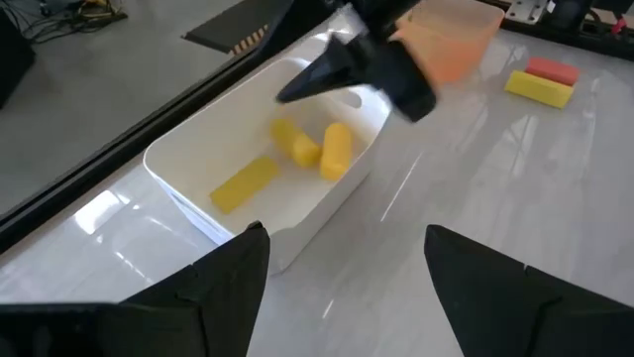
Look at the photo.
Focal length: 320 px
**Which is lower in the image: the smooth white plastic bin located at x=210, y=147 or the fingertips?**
the fingertips

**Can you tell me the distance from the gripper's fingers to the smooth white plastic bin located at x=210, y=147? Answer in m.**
0.244

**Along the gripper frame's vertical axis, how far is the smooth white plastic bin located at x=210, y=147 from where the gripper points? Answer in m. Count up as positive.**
-0.021

